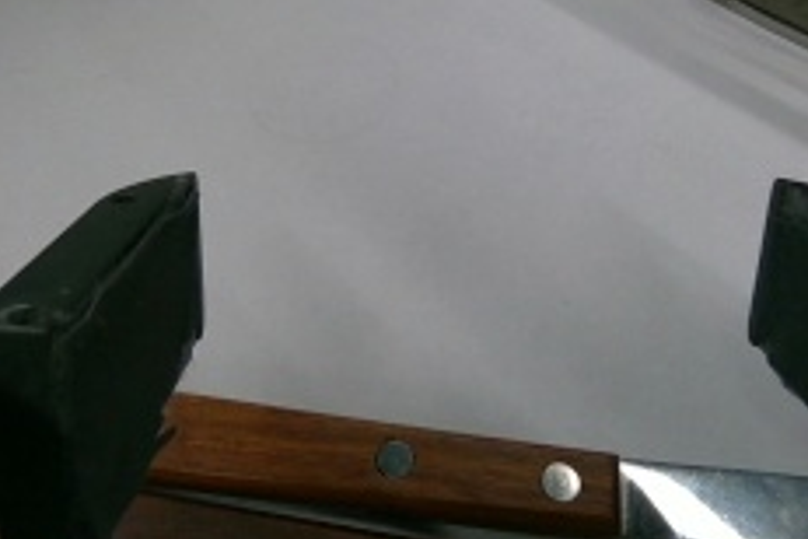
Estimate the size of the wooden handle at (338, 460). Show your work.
Actual size ≈ 7.3 cm
Endpoints: (174, 440), (618, 495)
Size in pixels = √((618 - 174)² + (495 - 440)²) = 447 px
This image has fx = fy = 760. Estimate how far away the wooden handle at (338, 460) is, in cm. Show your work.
Depth = focal length · actual size / size in pixels = 760 · 7.3 / 447 = 12.4 cm
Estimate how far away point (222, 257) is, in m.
0.162
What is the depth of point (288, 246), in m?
0.162
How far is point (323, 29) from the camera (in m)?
0.208
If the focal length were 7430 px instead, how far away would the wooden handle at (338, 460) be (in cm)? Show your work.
Depth = focal length · actual size / size in pixels = 7430 · 7.3 / 447 = 121.3 cm
